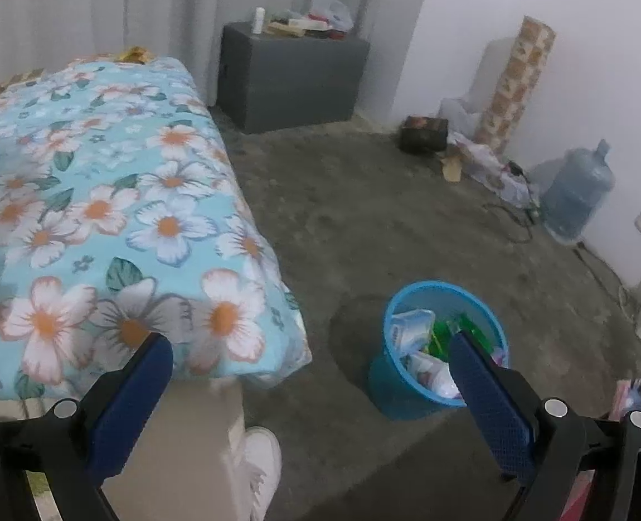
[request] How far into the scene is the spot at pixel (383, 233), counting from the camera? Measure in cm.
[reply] 105.8 cm
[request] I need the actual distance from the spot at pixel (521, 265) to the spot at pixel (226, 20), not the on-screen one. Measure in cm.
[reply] 153.4 cm
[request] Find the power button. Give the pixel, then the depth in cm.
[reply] No power button visible
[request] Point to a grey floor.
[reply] (391, 222)
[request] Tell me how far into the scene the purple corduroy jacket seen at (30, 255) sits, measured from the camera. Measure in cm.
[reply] No purple corduroy jacket visible
